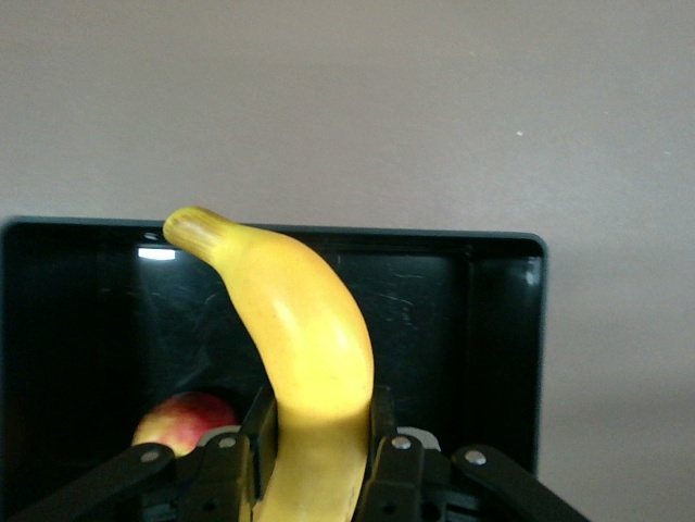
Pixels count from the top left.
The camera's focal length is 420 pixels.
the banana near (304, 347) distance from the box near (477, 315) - 9.5 inches
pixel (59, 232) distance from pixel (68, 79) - 5.7 inches
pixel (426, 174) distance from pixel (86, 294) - 11.0 inches
